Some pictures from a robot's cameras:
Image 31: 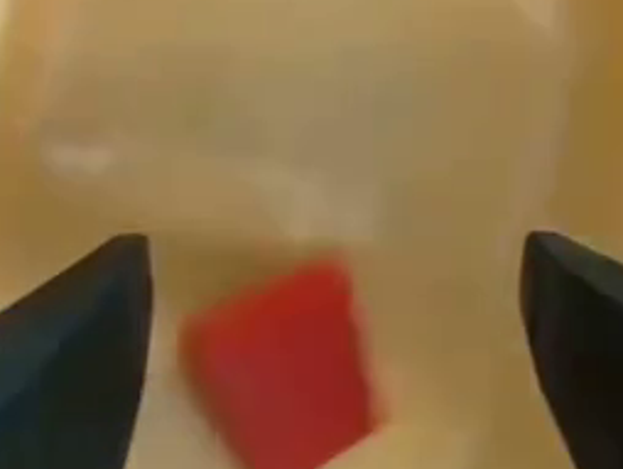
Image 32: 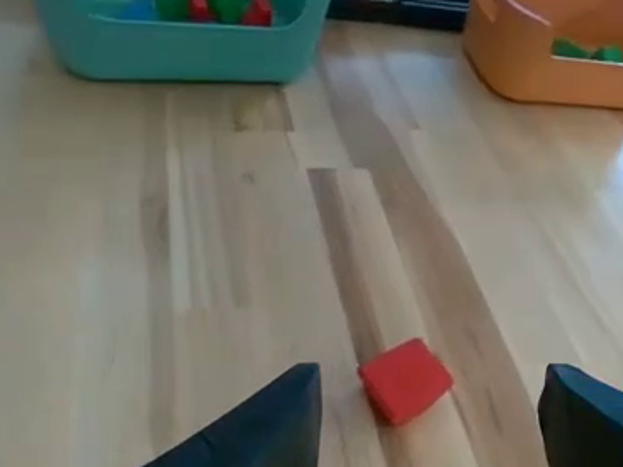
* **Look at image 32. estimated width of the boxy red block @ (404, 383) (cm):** 3.9
